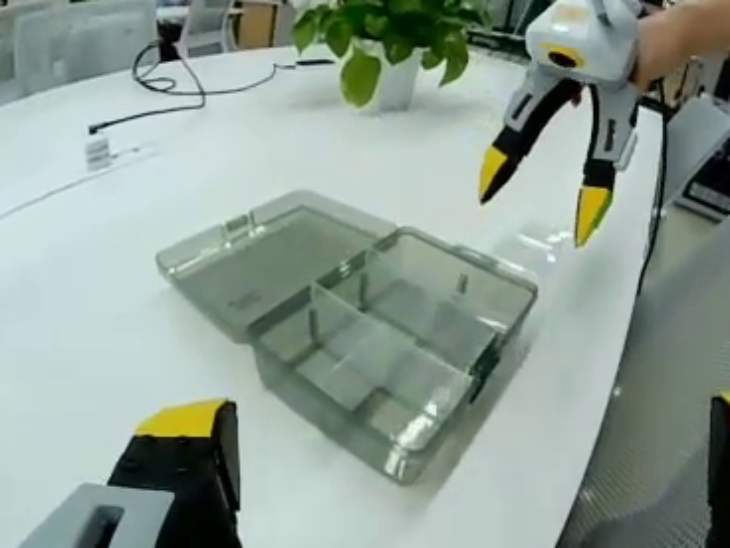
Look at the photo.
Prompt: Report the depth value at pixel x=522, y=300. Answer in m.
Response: 0.28 metres or so.

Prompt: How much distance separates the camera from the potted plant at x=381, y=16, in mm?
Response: Somewhere near 597 millimetres.

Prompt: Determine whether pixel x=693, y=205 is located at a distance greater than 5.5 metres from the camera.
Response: No.

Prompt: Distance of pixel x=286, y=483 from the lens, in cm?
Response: Somewhere near 20 centimetres.

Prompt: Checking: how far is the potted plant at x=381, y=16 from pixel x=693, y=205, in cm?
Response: About 281 centimetres.

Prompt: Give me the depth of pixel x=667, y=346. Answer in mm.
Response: Roughly 259 millimetres from the viewpoint.

